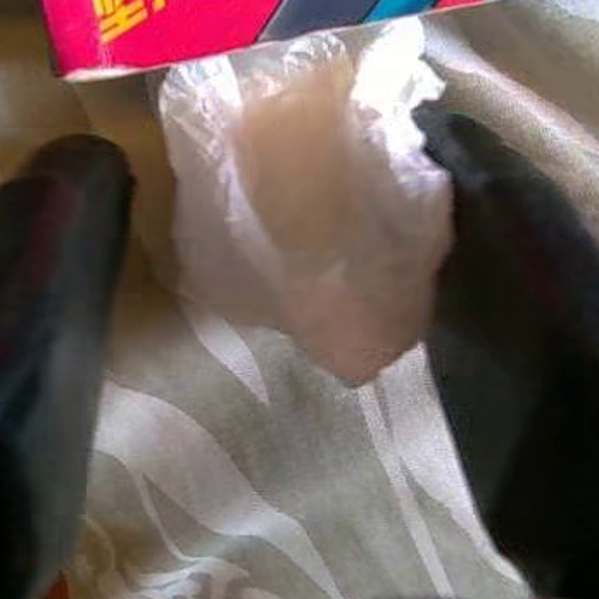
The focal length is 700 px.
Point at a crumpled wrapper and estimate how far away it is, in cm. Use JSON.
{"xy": [296, 213], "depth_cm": 8.3}
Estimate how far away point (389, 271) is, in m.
0.081
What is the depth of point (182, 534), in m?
0.130
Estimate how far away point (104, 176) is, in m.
0.087
